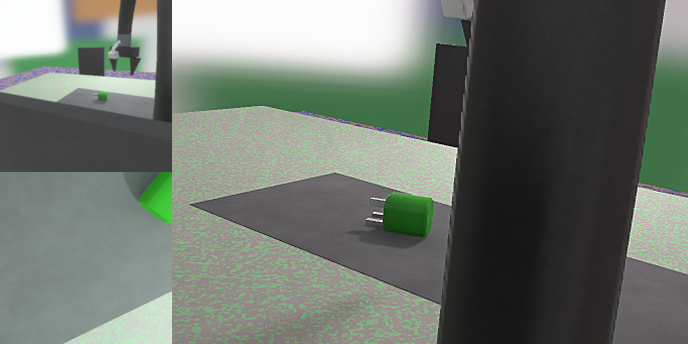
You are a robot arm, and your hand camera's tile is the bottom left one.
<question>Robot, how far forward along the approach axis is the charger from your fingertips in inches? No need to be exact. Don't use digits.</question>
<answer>four inches</answer>
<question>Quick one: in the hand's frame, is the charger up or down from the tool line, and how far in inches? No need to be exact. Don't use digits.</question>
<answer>two inches up</answer>
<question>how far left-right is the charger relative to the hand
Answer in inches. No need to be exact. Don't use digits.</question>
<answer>three inches to the right</answer>
